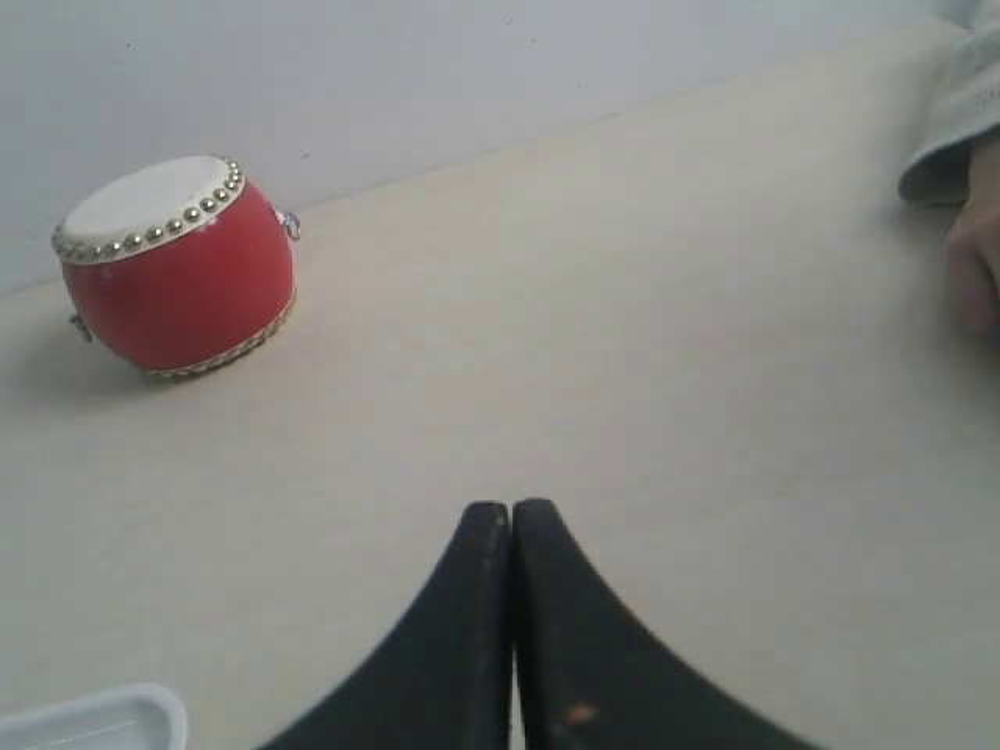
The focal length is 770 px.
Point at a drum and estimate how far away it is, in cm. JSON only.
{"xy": [177, 266], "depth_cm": 45.0}
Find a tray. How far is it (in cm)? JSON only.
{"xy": [94, 721], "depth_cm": 30.8}
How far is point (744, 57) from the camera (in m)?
0.654
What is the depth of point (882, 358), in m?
0.363
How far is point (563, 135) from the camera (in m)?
0.661
